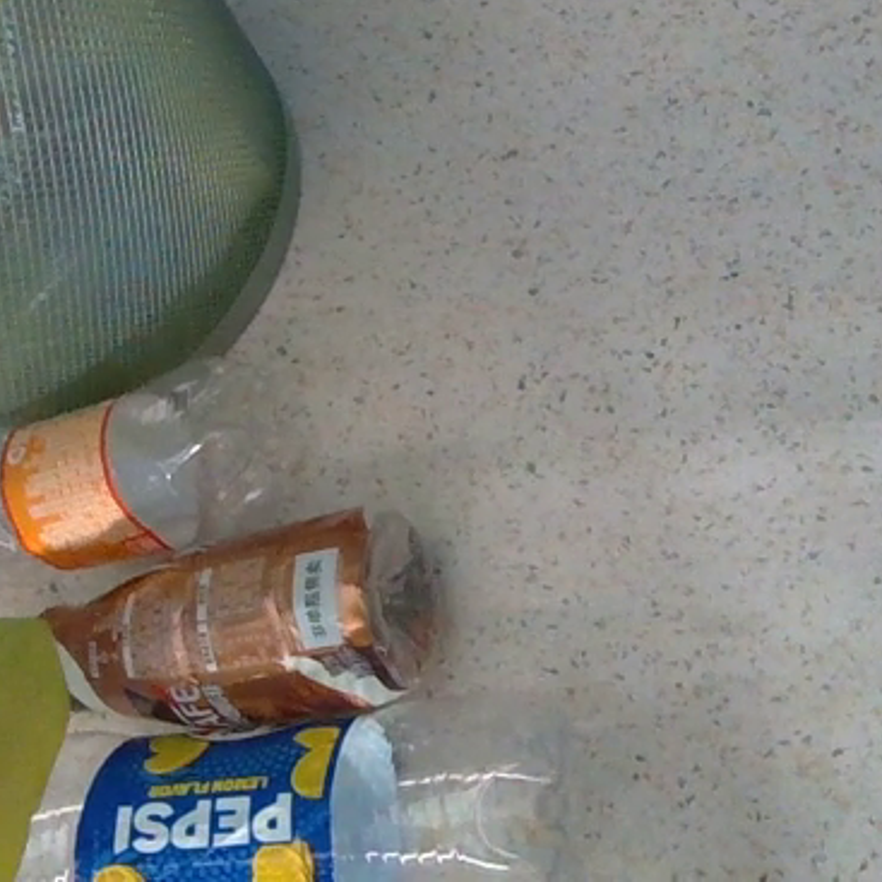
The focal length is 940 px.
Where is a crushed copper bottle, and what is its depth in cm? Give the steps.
Position in the image: (306, 618)
Endpoints: (226, 545), (273, 721)
Size in pixels = sqrt((273 - 226)^2 + (721 - 545)^2) = 182 px
Physical size ≈ 5.5 cm
Depth = focal length * physical size / size in pixels = 940 * 5.5 / 182 = 28.4 cm
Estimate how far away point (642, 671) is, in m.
0.304
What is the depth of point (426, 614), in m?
0.303
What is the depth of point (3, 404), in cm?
31.8
